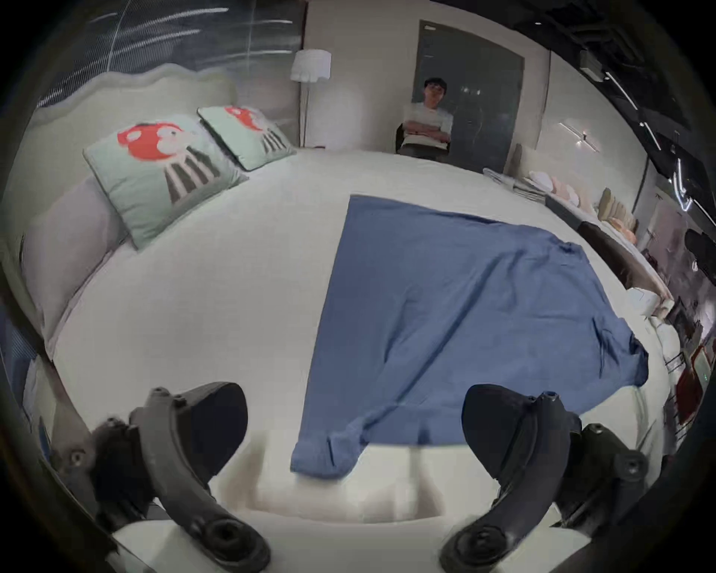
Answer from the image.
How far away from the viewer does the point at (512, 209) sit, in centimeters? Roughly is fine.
59 cm
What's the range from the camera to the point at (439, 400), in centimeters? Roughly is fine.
16 cm
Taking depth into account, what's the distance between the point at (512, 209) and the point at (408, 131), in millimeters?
1290 mm
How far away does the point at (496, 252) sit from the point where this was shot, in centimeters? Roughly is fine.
32 cm
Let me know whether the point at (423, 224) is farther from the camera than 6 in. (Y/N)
Y
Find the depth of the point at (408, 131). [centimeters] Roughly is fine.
140 cm
